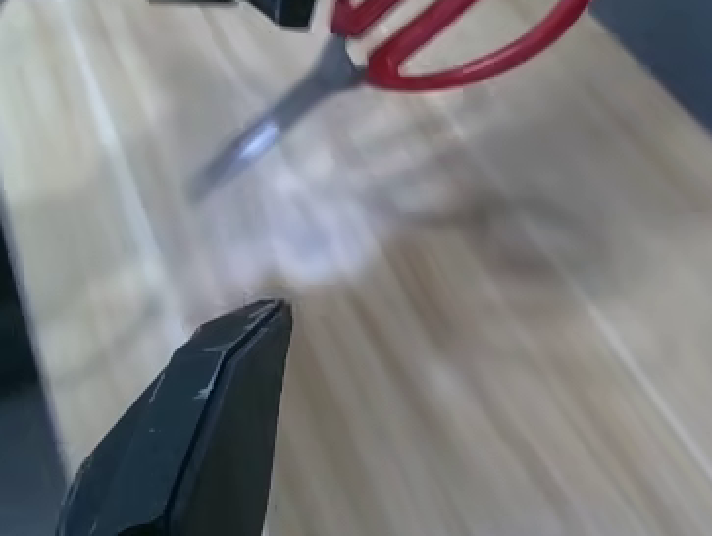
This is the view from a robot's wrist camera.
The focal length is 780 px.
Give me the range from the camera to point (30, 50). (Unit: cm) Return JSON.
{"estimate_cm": 41.2}
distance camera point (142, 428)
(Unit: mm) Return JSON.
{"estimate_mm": 92}
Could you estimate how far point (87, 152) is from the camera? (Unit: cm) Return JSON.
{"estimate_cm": 36.4}
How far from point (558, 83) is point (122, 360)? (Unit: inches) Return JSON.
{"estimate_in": 9.0}
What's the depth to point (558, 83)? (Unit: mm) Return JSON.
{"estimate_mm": 366}
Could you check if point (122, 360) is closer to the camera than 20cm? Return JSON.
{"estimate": false}
